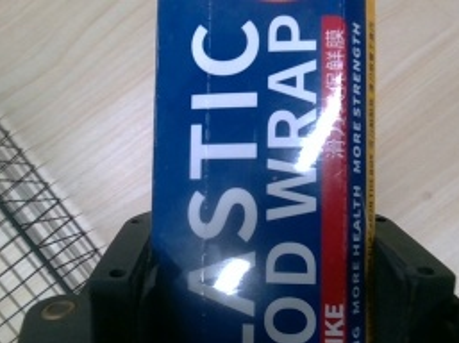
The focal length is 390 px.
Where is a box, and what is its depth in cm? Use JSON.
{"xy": [267, 99], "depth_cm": 7.8}
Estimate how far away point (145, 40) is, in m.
0.24
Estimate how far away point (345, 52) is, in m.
0.08
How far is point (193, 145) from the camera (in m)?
0.08
